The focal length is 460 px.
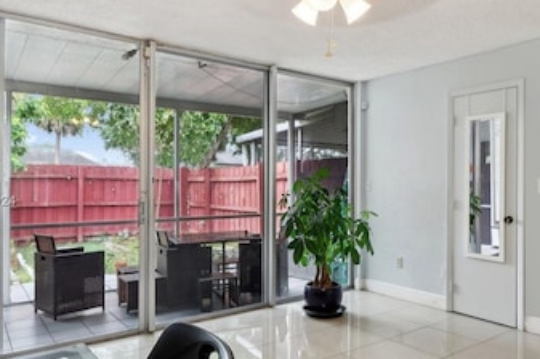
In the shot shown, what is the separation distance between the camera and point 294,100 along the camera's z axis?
17.8 feet

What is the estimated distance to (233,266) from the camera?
472cm

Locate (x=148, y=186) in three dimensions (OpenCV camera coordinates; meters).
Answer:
(-1.00, 0.07, 4.03)

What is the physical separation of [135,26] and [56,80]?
33.7 inches

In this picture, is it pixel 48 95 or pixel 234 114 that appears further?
pixel 234 114

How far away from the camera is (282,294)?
4.97m

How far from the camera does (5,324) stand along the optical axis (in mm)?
3708

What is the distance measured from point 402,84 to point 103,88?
295cm

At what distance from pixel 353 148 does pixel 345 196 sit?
29.8 inches

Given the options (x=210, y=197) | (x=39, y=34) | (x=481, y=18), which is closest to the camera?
(x=481, y=18)

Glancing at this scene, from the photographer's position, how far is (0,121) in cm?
351

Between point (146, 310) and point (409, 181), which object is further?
point (409, 181)

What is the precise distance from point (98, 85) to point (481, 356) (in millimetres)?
3796

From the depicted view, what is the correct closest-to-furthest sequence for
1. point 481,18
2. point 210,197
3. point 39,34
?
1. point 481,18
2. point 39,34
3. point 210,197

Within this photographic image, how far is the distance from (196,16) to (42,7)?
101 cm

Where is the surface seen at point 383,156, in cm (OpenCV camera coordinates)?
(132, -26, 511)

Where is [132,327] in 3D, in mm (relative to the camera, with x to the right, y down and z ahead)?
(-1162, 1288, 4053)

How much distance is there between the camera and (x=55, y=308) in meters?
4.21

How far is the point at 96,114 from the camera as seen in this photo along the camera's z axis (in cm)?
410

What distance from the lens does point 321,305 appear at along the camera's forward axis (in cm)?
425

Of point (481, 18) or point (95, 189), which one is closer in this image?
point (481, 18)

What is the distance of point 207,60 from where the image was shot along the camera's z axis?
4.37 meters

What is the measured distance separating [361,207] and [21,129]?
343cm
